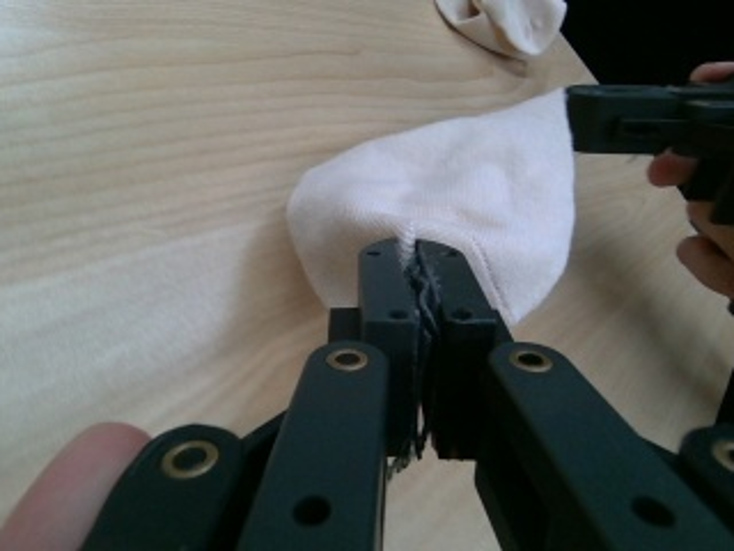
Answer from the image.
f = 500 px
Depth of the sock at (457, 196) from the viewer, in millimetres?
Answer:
Around 124 millimetres.
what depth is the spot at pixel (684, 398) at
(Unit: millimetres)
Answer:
269 millimetres.
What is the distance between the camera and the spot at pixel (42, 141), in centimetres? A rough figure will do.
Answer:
About 13 centimetres from the camera.
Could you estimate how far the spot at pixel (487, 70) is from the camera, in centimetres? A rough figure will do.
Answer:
The camera is 33 centimetres from the spot at pixel (487, 70).
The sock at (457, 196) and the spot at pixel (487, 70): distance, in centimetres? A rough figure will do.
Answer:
About 25 centimetres.
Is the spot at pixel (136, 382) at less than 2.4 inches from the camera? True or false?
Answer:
false
